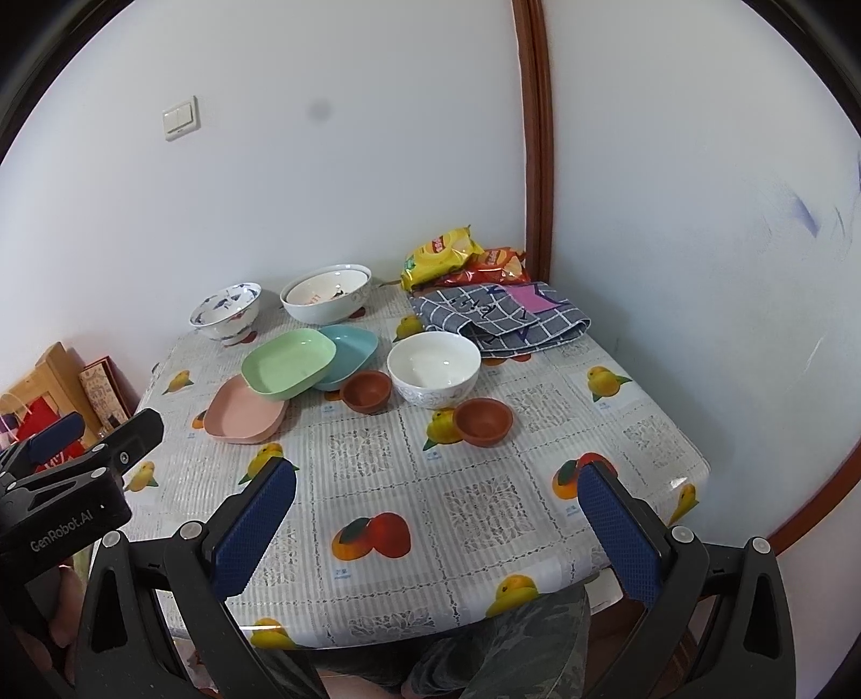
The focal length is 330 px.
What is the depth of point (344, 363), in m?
0.516
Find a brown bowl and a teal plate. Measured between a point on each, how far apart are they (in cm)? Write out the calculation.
Brown bowl: pixel (482, 421), depth ≈ 39.9 cm
Teal plate: pixel (354, 343), depth ≈ 55.5 cm
Offset across the image ≈ 22.4 cm
Depth offset = 55.5 − 39.9 = 15.6 cm
Distance = √(offset across the image² + depth offset²) = √(22.4² + 15.6²) = 27.3 cm
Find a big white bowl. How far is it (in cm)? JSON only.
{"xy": [431, 367], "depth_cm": 47.6}
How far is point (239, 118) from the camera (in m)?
0.454
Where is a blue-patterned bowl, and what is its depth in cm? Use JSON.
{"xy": [231, 328], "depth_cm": 56.4}
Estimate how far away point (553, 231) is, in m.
0.756
